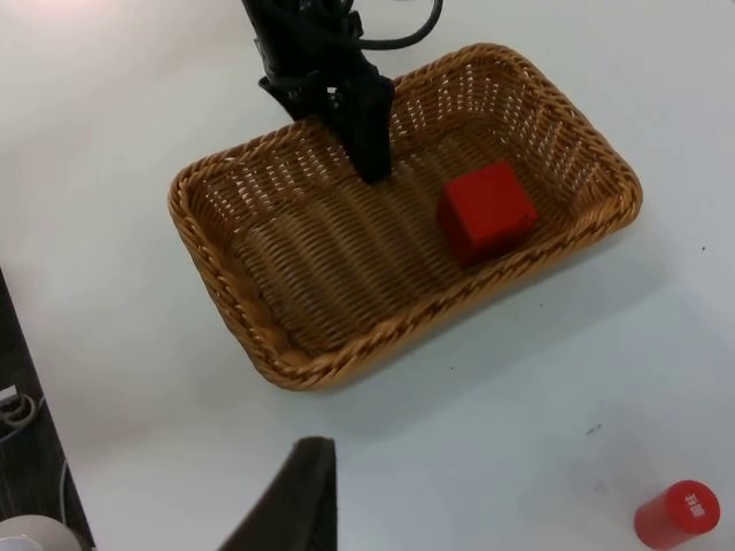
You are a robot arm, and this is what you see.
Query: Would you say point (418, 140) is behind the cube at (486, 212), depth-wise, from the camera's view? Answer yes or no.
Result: yes
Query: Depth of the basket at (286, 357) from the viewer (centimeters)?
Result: 44.6 centimeters from the camera.
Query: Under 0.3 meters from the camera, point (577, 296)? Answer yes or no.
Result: no
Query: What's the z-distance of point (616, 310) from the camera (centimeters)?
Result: Close to 51.4 centimeters.
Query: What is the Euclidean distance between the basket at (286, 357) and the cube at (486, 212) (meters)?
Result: Estimated: 0.167 meters.
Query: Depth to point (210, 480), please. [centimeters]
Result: Looks like 45.5 centimeters.
